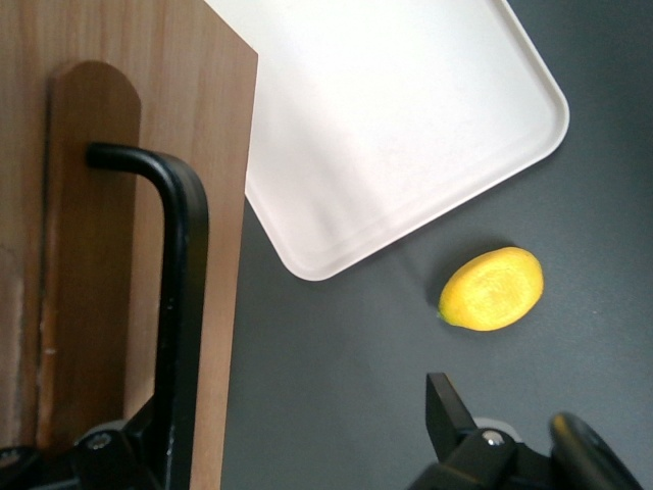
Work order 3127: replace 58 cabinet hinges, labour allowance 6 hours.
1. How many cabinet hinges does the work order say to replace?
58 hinges
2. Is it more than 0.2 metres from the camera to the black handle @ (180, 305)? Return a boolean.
False
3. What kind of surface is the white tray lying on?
The white tray is lying on a dark grey surface.
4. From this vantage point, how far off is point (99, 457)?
Roughly 0.090 metres.
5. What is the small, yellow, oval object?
A lemon
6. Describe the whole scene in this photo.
A white tray with rounded corners and a yellow fruit rest on a dark grey surface. On the left is a wooden panel with a black bar in front of it. Black gripper parts reach in from the bottom edge.
